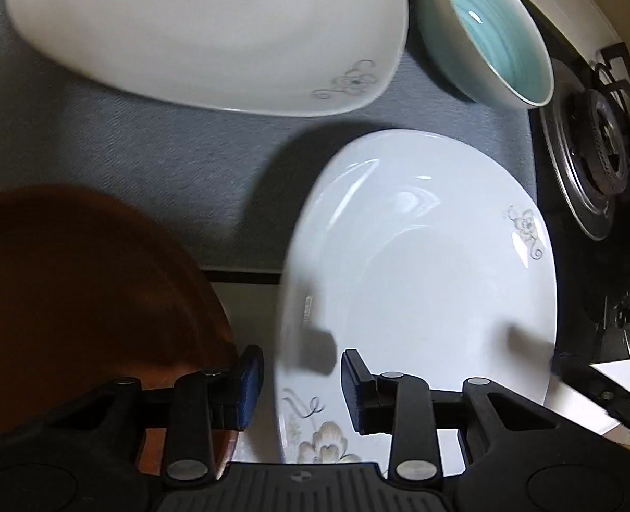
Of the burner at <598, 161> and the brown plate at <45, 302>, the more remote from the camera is the burner.
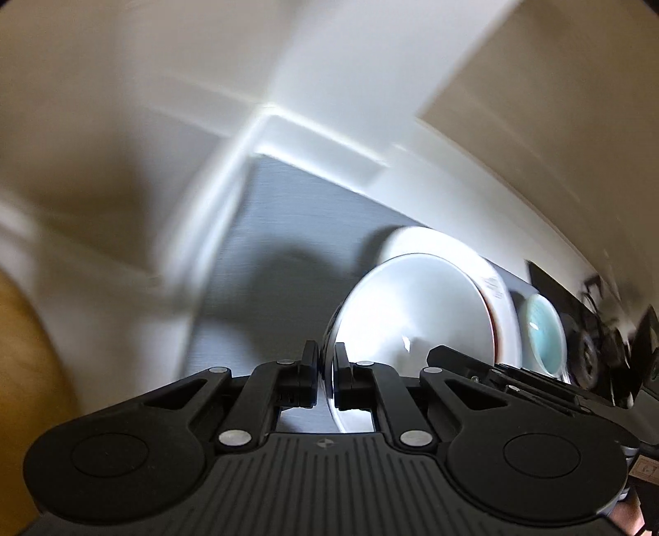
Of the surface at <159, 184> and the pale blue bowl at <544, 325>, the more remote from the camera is the pale blue bowl at <544, 325>.
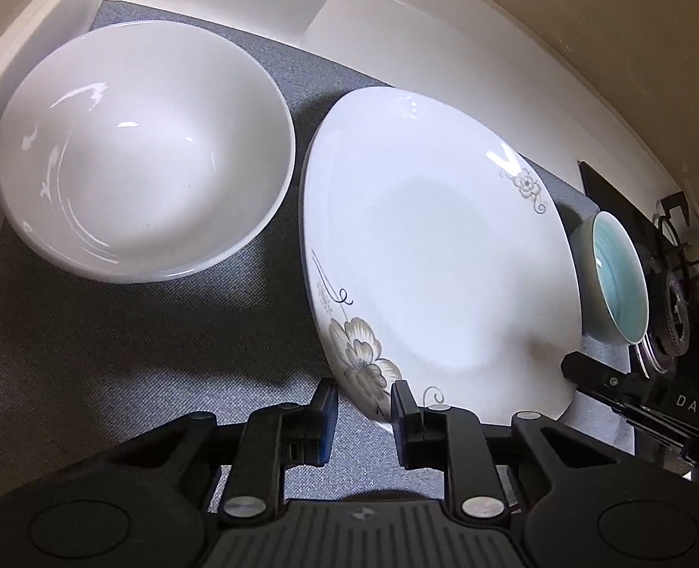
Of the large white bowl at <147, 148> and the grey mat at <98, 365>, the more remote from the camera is the large white bowl.
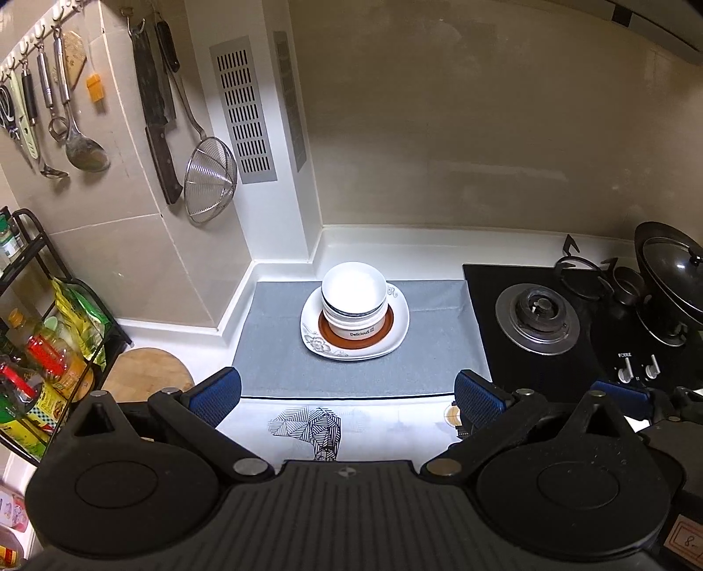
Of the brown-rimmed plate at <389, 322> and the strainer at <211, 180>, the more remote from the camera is the brown-rimmed plate.
